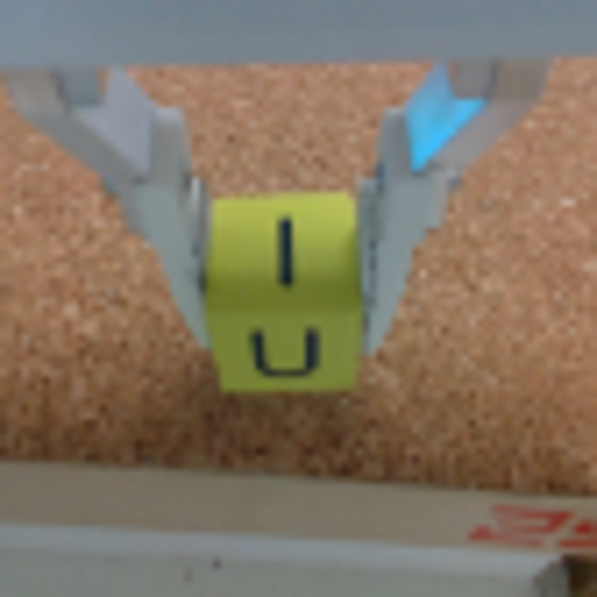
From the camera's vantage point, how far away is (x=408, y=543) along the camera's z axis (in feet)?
0.767

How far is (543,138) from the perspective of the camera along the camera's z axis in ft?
0.992

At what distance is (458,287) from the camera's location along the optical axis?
24.4 cm

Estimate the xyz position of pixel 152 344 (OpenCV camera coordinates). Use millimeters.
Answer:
(-44, 13, 213)

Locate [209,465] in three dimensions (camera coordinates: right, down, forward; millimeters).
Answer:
(-25, 43, 193)

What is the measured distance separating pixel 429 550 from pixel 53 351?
0.155 meters

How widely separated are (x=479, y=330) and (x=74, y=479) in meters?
0.126

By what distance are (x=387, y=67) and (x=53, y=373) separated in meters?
0.195

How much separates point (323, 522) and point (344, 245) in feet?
0.287

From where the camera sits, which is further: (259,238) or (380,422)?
(380,422)

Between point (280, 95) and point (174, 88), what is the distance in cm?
4.1

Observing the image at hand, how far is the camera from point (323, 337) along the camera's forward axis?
19.2cm

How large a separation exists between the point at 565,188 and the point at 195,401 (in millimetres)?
167

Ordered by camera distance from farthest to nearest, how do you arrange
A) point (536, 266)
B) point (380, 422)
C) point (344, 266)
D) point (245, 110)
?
point (245, 110) → point (536, 266) → point (380, 422) → point (344, 266)

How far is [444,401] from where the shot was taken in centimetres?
21.5

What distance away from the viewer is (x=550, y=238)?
0.266m

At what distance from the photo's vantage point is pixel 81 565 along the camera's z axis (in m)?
0.278

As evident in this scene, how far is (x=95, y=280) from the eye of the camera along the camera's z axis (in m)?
0.225

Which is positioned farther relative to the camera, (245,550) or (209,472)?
(245,550)

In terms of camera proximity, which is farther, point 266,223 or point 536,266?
point 536,266

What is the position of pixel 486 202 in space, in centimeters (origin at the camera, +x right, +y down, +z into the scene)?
(6.6, -3.5, 27.3)

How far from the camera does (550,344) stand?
23.4 centimetres

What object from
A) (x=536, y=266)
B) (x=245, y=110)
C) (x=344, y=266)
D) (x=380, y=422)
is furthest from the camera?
(x=245, y=110)
